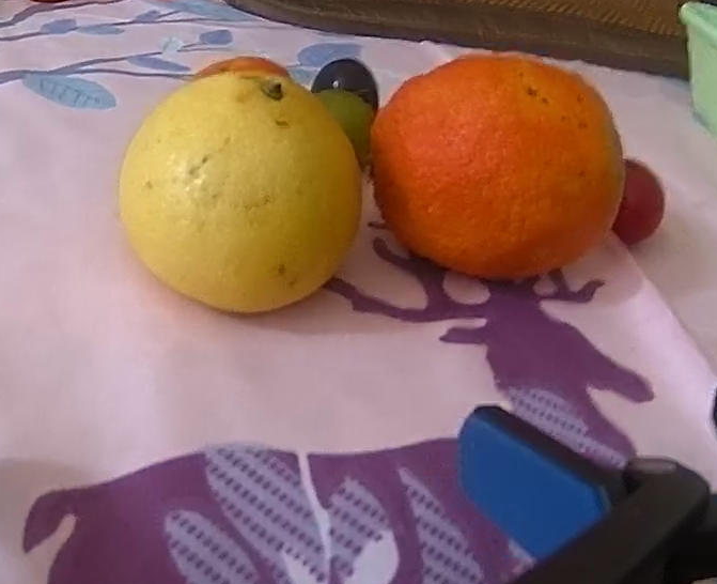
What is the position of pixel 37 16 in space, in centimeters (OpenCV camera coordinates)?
(-16.3, -14.3, 37.1)

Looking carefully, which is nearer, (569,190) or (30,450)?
(30,450)

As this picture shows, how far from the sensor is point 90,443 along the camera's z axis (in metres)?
0.164

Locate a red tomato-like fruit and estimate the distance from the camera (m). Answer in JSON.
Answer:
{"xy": [640, 202], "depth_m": 0.266}

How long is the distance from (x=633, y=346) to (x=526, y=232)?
0.052 metres

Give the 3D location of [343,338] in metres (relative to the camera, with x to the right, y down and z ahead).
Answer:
(-0.004, 0.012, 0.209)

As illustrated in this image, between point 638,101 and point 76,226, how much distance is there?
31.5cm

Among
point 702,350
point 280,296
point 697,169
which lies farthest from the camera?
point 697,169

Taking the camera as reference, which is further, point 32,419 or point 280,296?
point 280,296

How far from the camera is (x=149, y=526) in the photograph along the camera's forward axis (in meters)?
0.152

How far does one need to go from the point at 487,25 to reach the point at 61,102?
0.275m

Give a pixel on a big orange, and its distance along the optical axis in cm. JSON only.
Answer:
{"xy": [497, 165], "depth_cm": 20.5}

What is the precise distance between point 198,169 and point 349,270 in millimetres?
67

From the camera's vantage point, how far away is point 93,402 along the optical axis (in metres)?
0.173

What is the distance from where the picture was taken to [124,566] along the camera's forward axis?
0.143m

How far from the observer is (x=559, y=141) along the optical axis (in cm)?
20.5

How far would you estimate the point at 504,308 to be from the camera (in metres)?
0.233

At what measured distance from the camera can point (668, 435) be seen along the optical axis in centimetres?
20.2

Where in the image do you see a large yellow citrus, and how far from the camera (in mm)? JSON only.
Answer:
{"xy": [240, 191], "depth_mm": 182}

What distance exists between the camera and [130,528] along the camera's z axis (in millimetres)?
150
